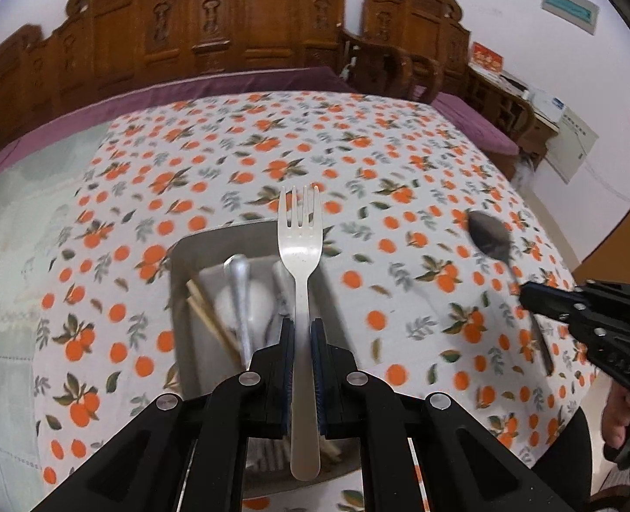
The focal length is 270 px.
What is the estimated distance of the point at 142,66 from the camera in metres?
0.753

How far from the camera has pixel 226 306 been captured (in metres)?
0.211

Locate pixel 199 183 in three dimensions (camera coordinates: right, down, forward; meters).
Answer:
(-0.154, -0.097, 0.325)

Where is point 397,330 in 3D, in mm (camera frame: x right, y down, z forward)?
(81, 72, 247)

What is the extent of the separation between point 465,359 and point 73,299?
17.02 inches

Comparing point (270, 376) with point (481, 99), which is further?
point (481, 99)

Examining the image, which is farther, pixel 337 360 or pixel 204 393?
pixel 204 393

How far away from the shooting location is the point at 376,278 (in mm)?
278

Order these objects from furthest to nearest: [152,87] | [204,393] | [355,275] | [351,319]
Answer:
1. [152,87]
2. [355,275]
3. [351,319]
4. [204,393]

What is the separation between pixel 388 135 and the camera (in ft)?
1.556

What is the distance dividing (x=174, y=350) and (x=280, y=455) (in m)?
0.112

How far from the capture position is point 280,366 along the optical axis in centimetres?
8.8

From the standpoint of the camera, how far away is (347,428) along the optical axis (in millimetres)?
65

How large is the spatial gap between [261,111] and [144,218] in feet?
1.060

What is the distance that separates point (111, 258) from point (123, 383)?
14.5cm

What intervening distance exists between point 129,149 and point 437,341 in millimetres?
541

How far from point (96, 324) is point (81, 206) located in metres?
0.206

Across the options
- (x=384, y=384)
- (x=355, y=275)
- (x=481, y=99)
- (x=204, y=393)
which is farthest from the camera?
(x=481, y=99)

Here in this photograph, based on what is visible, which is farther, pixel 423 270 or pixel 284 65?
pixel 284 65

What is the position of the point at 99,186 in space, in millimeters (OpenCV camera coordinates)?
(-328, -109, 302)

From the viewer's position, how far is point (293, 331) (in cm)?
11.2

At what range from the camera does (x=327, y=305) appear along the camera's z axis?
21.8 centimetres

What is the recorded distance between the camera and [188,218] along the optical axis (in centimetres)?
28.9
